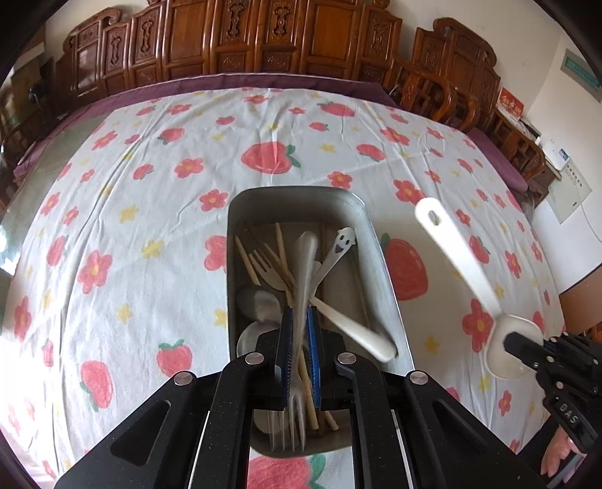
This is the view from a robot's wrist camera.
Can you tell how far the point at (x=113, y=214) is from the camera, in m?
0.226
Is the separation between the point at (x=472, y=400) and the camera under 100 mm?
no
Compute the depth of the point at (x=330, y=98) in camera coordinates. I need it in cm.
45.7
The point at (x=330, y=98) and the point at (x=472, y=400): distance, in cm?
62.3
